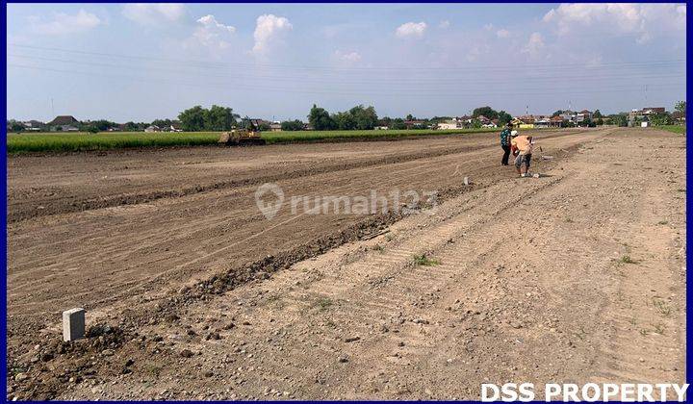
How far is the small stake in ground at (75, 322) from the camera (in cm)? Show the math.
Opposite edges: (73, 308), (73, 340)
Real size: about 28.4 cm
Size in pixels = 340 - 308 = 32 px
Focal length: about 530 px
Distance from the camera = focal length * real size / size in pixels = 530 * 28.4 / 32 = 470.4 cm
